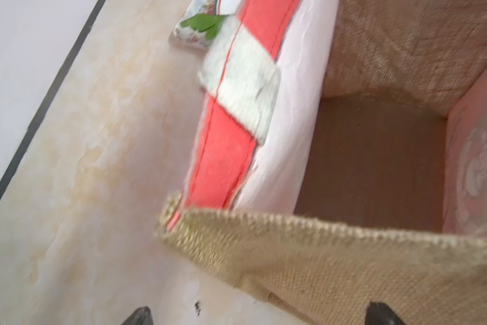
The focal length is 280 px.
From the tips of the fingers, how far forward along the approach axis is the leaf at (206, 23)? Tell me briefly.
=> The approach-axis offset between the TCP and the leaf at (206, 23) is 0.386 m.
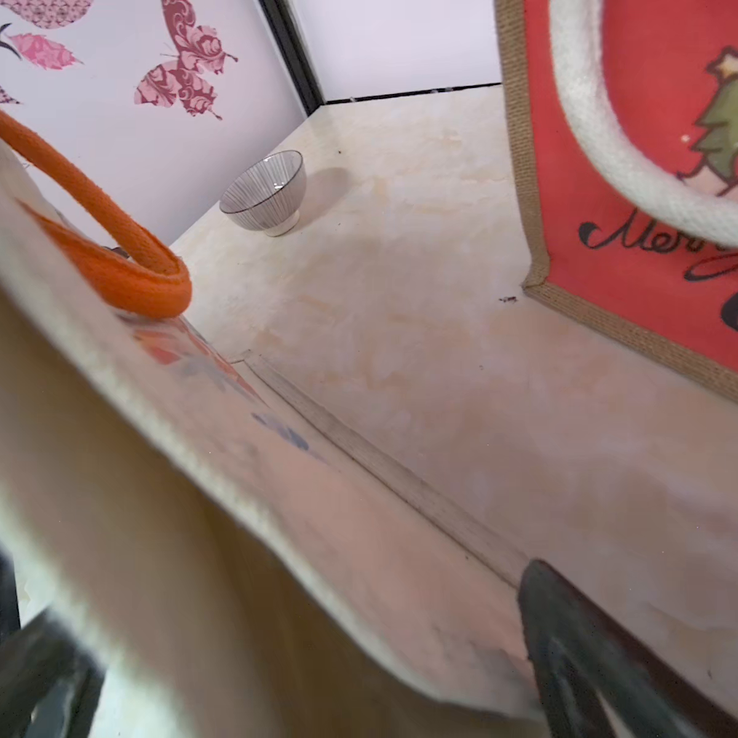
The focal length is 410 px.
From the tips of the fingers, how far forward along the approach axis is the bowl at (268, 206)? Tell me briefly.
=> The approach-axis offset between the TCP and the bowl at (268, 206) is 0.420 m.
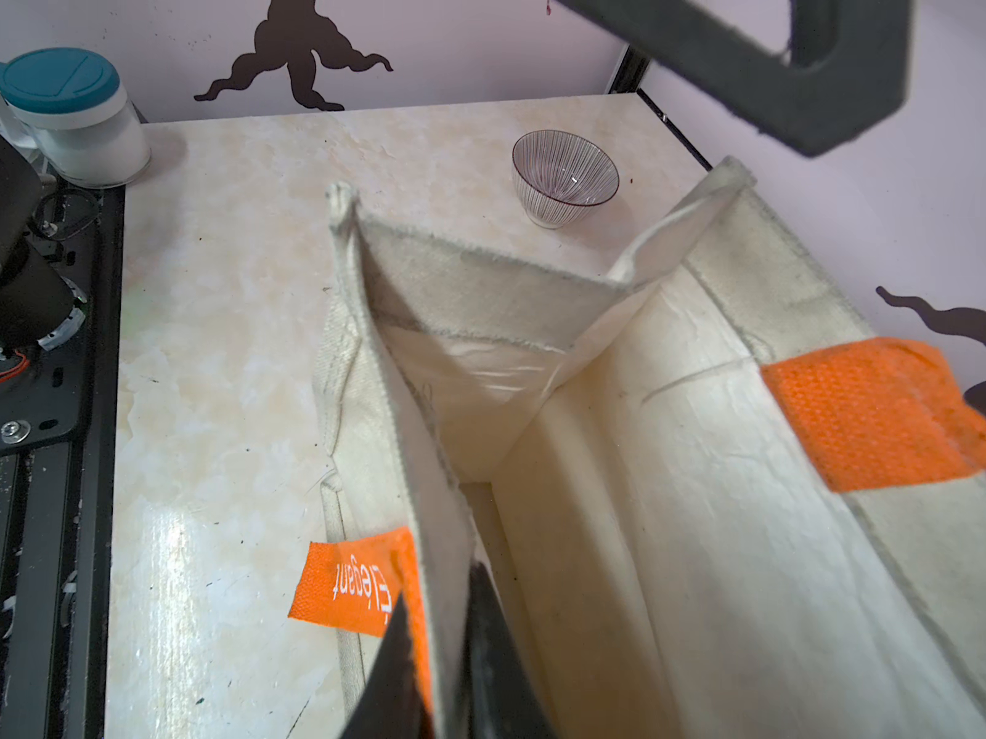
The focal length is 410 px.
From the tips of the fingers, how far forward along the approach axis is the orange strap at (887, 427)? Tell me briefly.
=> The approach-axis offset between the TCP and the orange strap at (887, 427) is 0.030 m.
